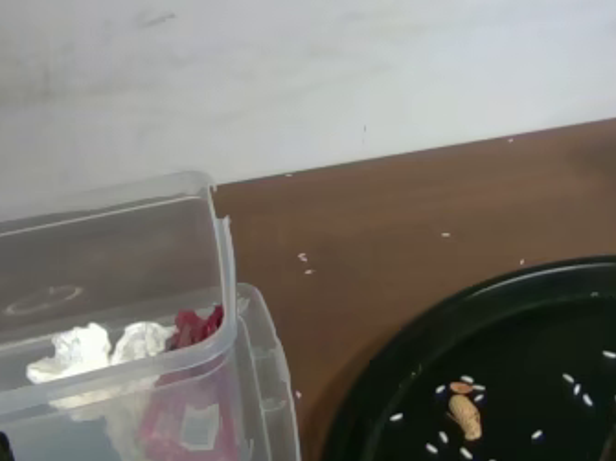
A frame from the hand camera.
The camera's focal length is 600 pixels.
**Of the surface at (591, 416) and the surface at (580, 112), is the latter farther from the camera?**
yes

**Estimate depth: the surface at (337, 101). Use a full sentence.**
The z-distance from the camera to the surface at (337, 101) is 61.0 centimetres.

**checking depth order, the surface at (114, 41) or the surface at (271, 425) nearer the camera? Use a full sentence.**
In this photo, of the surface at (114, 41) and the surface at (271, 425), the one closer to the camera is the surface at (271, 425).

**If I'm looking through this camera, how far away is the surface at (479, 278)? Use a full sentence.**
The surface at (479, 278) lies at roughly 42.5 centimetres from the camera.

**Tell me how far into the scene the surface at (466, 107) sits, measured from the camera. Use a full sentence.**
The surface at (466, 107) sits 62.9 centimetres from the camera.

